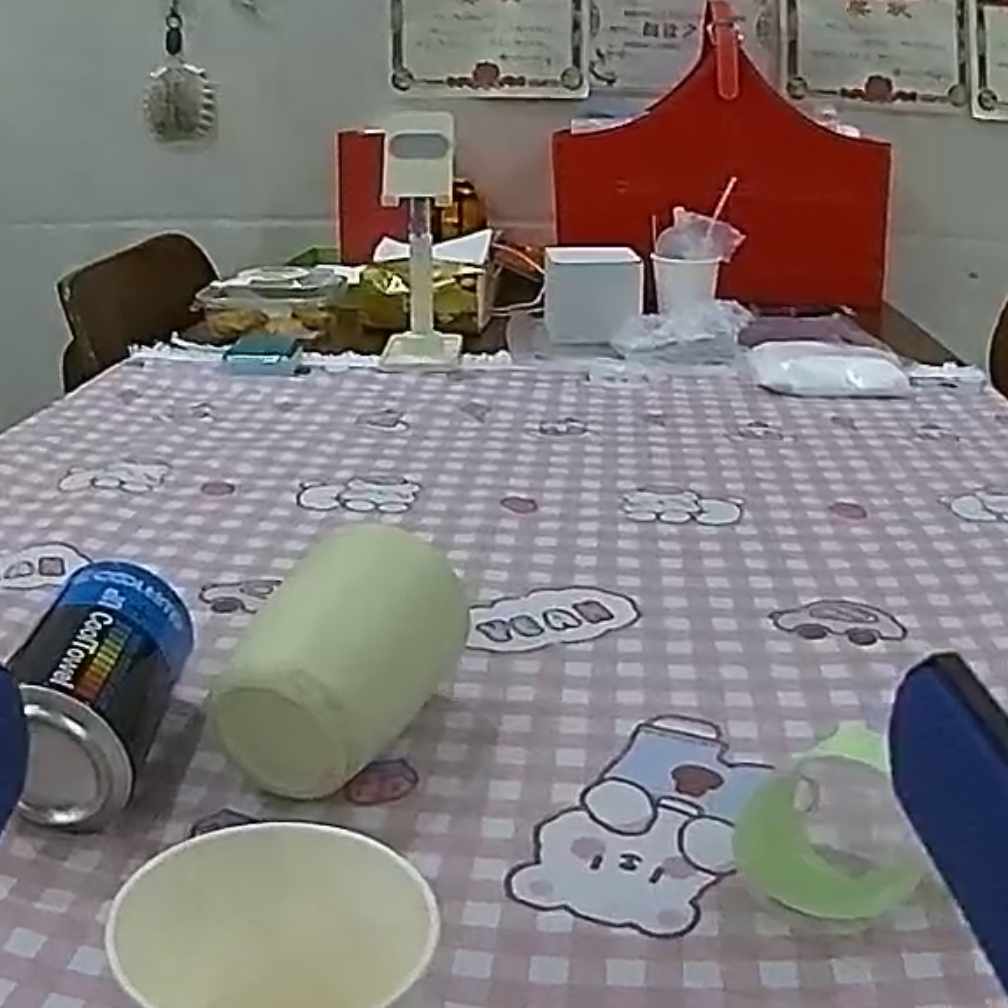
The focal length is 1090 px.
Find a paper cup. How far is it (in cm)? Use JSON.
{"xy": [274, 1007], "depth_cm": 24.8}
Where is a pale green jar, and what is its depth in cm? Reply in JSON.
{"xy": [342, 665], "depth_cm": 37.4}
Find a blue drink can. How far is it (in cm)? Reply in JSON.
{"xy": [97, 693], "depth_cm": 35.4}
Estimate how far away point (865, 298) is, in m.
1.248
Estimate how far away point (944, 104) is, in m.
1.356
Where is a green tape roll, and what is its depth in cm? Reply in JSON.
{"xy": [821, 837], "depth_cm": 33.4}
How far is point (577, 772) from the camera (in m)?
0.403
